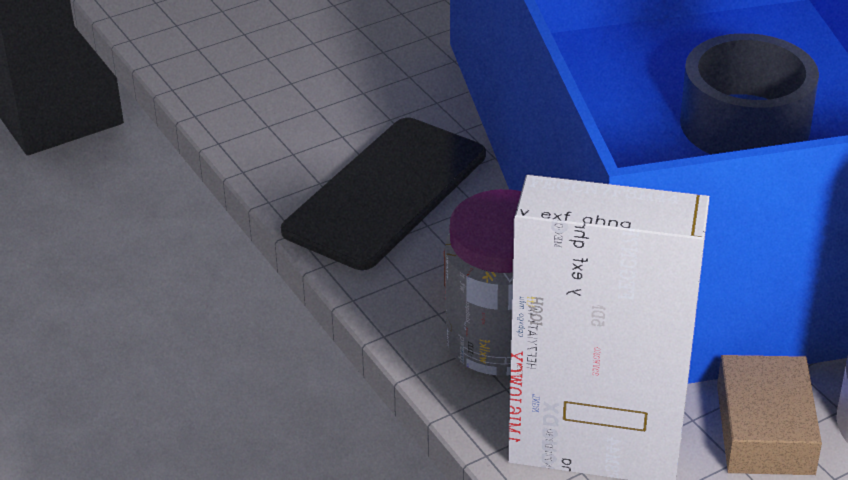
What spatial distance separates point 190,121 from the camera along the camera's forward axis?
127.5 cm

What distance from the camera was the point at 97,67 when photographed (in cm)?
239.7

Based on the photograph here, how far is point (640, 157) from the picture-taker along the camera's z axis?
122.8cm

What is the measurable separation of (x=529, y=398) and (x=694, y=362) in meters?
0.129

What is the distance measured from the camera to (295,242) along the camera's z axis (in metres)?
1.161

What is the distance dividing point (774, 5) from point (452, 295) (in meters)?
0.484

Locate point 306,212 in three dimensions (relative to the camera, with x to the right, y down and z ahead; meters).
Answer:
(-0.080, -0.019, 1.177)

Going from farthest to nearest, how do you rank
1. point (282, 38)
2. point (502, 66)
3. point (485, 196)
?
point (282, 38)
point (502, 66)
point (485, 196)

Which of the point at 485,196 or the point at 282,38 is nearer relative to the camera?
the point at 485,196

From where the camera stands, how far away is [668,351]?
92.6cm

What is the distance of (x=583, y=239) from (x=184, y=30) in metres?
0.577

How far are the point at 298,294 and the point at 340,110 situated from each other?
0.182 m

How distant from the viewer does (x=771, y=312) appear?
1032 millimetres

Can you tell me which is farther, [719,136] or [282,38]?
[282,38]

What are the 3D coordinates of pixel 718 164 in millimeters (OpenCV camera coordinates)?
(162, -41, 949)

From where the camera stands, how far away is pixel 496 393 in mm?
1052

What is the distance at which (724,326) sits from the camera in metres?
1.031

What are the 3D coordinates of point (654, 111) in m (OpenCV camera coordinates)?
(0.170, -0.095, 1.271)

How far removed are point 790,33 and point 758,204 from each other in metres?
0.412

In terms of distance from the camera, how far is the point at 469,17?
1258mm

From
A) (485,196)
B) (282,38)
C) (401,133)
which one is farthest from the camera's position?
(282,38)

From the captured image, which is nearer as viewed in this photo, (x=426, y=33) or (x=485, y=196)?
(x=485, y=196)

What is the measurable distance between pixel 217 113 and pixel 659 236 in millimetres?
497
